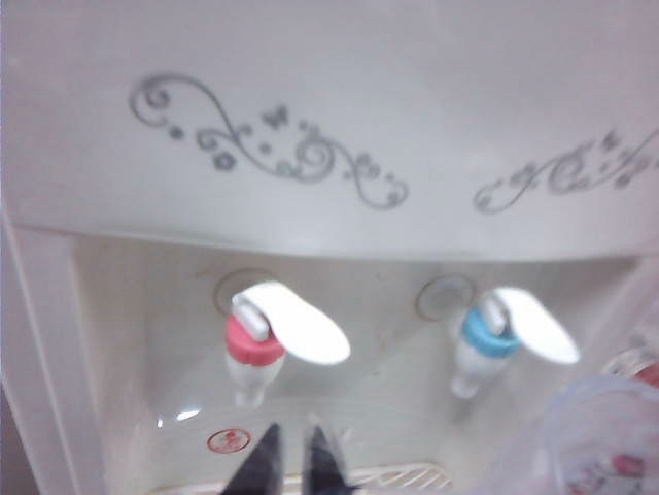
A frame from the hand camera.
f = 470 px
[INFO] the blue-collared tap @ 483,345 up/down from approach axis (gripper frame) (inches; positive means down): 2.2
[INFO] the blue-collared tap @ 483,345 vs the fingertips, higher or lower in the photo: higher
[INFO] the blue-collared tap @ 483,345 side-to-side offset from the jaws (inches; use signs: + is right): 2.8
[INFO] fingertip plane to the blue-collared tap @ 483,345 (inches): 3.6
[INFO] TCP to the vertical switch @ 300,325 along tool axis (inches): 2.3
